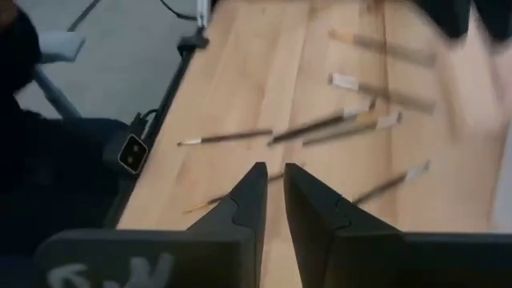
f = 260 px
Q1. how much further does the gripper need to advance to be level with the brush seen at (418, 57)
I need it in mm.
A1. 333 mm.

Q2. I need to point straight at the brush seen at (418, 57). How much left/right, how much up/down (mm)?
A2. 250 mm right, 44 mm up.

